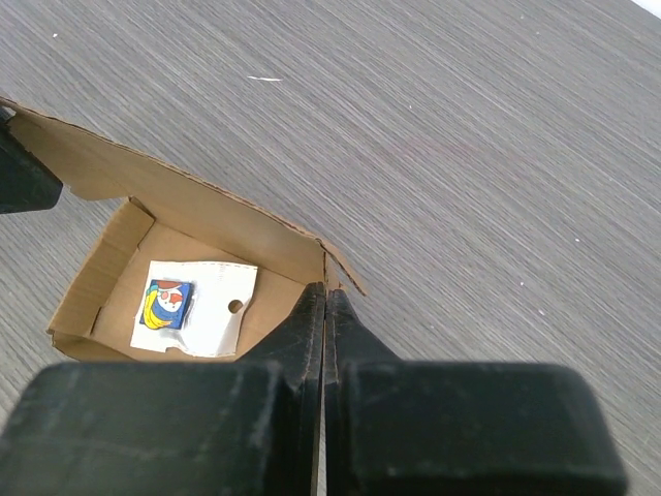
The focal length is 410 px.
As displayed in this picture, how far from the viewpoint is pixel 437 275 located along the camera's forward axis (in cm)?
26.1

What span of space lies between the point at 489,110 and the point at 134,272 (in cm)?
28.0

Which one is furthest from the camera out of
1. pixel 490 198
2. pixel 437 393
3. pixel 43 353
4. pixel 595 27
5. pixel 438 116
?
pixel 595 27

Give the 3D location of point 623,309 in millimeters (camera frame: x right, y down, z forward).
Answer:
(194, 41, 266)

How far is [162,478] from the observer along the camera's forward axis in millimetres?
29

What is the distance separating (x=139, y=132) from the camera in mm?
276

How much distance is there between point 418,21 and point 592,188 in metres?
0.197

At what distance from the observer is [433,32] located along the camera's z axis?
0.341 m

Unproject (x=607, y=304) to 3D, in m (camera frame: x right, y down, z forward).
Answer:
(0.184, 0.038, 0.266)

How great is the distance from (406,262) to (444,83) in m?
0.159

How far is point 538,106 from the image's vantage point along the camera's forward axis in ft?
1.060

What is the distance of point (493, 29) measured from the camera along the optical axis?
35.0 cm

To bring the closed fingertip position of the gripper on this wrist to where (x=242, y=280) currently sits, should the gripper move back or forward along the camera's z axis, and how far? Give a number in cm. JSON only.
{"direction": "forward", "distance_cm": 8.3}

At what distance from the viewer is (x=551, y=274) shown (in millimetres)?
270

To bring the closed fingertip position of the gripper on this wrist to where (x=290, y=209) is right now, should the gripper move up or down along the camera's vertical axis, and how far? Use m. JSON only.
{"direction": "up", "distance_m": 0.043}

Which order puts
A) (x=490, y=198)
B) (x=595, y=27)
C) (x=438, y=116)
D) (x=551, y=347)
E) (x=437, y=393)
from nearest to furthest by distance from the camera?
(x=437, y=393) → (x=551, y=347) → (x=490, y=198) → (x=438, y=116) → (x=595, y=27)

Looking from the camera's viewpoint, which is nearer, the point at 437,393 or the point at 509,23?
the point at 437,393

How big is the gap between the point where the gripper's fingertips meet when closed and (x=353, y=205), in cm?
13.4

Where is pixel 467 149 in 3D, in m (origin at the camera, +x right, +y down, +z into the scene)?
(0.101, -0.073, 0.300)

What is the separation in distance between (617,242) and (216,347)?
0.280 m

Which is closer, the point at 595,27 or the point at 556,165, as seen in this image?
the point at 556,165

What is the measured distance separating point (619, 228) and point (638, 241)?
0.052ft

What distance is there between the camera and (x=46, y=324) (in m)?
0.225

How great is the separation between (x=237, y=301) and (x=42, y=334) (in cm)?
10.9

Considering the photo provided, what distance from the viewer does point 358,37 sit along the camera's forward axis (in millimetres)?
330

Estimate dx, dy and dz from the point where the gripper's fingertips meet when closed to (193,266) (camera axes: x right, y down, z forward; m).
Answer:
(-0.078, -0.007, 0.086)
